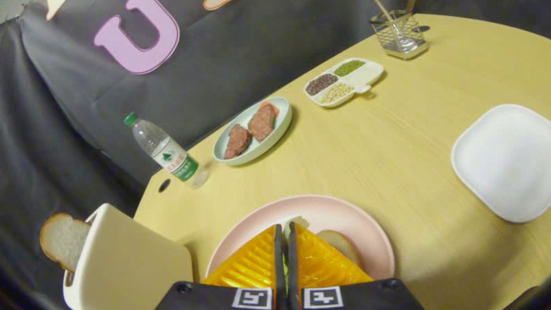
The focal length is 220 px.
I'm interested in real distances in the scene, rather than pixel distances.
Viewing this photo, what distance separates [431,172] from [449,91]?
17.1 cm

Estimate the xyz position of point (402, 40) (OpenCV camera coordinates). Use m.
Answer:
(0.254, -0.261, 0.343)

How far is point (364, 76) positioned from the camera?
15.82 inches

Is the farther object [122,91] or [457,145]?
[122,91]

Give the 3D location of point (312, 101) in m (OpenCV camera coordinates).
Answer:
(0.083, -0.136, 0.481)

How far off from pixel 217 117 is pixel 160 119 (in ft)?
0.732

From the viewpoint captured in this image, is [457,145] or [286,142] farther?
[286,142]

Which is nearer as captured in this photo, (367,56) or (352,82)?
(352,82)

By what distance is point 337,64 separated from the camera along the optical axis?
521 millimetres

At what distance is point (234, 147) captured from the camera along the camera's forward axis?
0.474 meters

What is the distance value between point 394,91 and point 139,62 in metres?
0.778

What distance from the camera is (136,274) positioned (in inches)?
7.31

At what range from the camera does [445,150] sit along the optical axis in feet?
0.662

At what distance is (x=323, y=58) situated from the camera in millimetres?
677

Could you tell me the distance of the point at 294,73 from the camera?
2.319 ft

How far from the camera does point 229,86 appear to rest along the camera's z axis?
715mm

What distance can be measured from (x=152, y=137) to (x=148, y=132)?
14 millimetres

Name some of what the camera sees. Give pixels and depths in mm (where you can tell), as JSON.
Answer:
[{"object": "white square tray", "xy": [513, 160]}, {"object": "leafy greens", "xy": [287, 269]}, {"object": "cream toaster", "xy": [128, 276], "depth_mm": 173}, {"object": "yellow wooden table", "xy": [393, 157], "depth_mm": 248}, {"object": "pink plate", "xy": [369, 229], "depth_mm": 177}, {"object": "water bottle", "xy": [165, 150]}]
